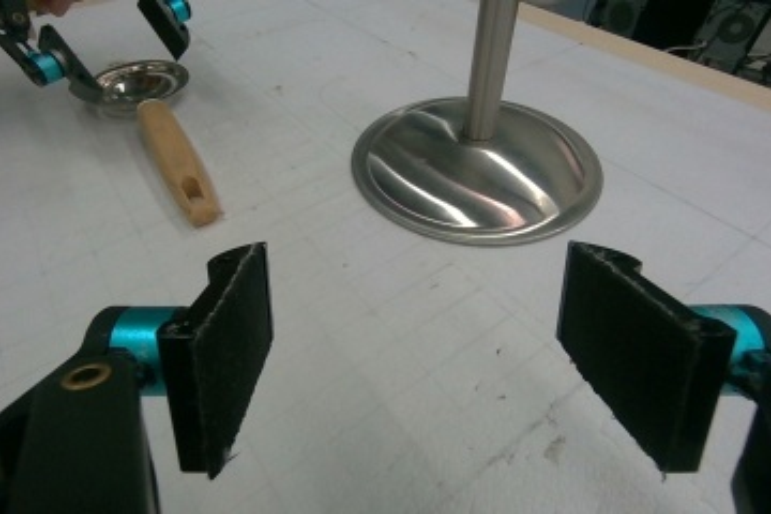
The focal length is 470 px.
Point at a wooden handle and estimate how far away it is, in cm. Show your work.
Position in the image: (168, 144)
Endpoints: (159, 170), (196, 152)
Apparent size = sqrt((196 - 159)**2 + (170 - 152)**2) = 41 px
Physical size ~ 2.3 cm
Distance from the camera = focal length * physical size / apparent size = 470 * 2.3 / 41 = 26.4 cm
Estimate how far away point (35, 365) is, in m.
0.19
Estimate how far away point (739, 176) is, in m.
0.26
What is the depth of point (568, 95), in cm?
33.5
